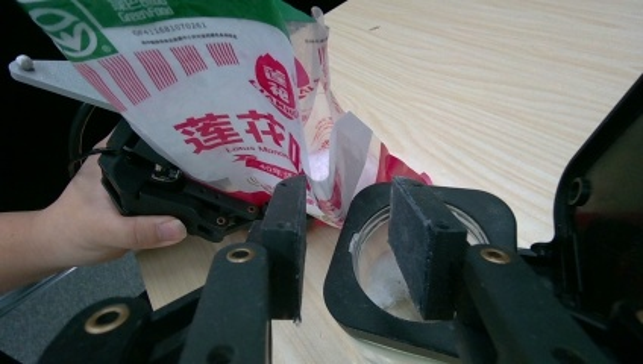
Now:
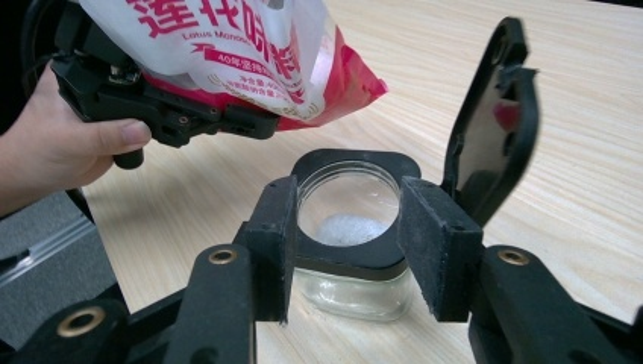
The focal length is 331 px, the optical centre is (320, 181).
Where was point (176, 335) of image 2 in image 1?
on the gripper
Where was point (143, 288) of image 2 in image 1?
hidden
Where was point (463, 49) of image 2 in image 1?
[531, 42]
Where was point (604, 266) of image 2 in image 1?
out of view
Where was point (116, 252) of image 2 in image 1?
[152, 280]
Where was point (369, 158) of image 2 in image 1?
[444, 197]
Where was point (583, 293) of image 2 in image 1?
out of view
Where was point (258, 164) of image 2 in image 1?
hidden
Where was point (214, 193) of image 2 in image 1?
hidden
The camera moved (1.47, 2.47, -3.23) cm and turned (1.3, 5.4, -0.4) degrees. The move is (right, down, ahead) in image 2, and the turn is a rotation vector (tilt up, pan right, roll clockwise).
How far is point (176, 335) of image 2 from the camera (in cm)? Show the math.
In image 1: it moves with the camera, so can't triangulate
Depth by eye ≈ 5.0 cm
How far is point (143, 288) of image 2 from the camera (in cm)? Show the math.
In image 1: hidden, so can't triangulate
Depth by eye ≈ 25.9 cm
